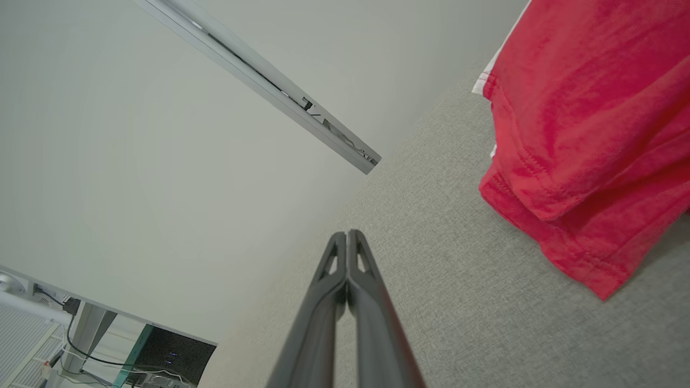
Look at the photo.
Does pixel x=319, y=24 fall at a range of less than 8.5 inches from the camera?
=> no
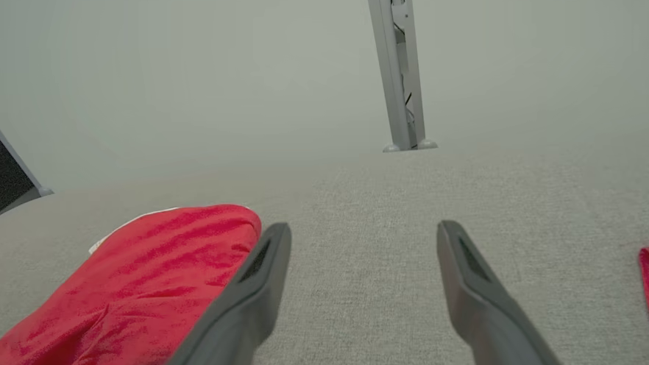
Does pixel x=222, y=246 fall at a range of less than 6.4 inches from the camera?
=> no
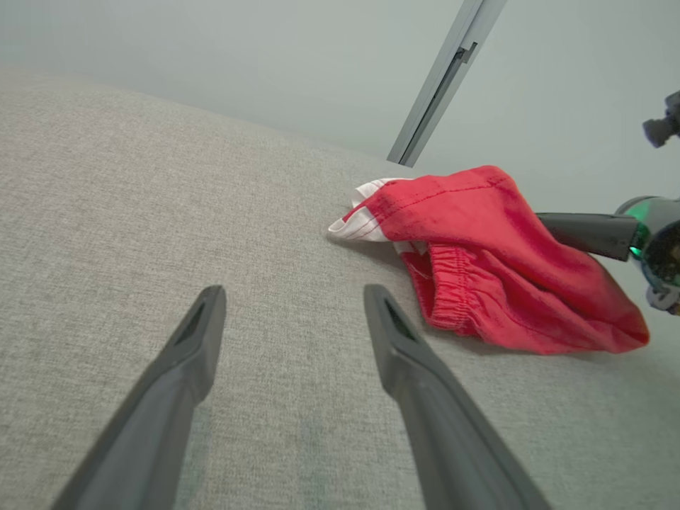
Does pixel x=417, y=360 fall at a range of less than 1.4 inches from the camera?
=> no
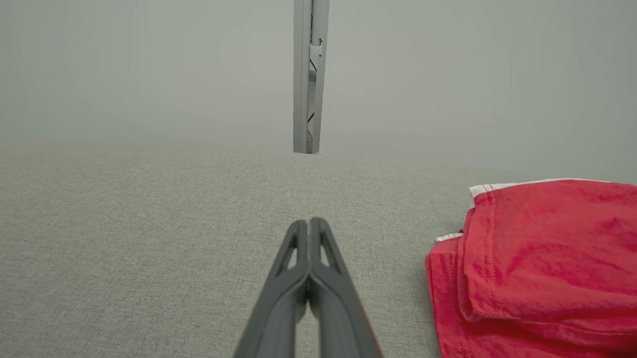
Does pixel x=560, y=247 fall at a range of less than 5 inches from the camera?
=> no
